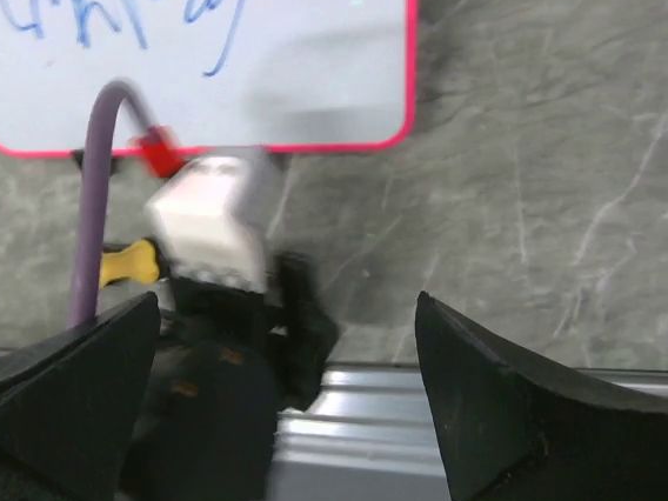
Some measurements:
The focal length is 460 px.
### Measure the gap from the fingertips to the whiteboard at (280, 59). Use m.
Approx. 0.192 meters

